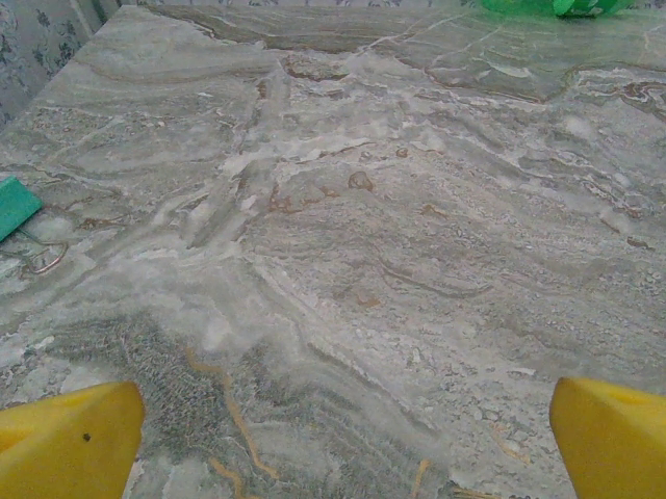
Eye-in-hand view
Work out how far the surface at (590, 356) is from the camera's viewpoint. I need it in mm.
160 mm.
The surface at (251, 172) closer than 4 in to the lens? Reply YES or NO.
NO.
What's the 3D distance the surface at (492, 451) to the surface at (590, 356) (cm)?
5.7 cm.
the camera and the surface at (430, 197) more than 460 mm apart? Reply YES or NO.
NO.
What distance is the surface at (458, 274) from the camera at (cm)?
18.4 cm.
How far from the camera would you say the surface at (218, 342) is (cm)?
16.8 cm.
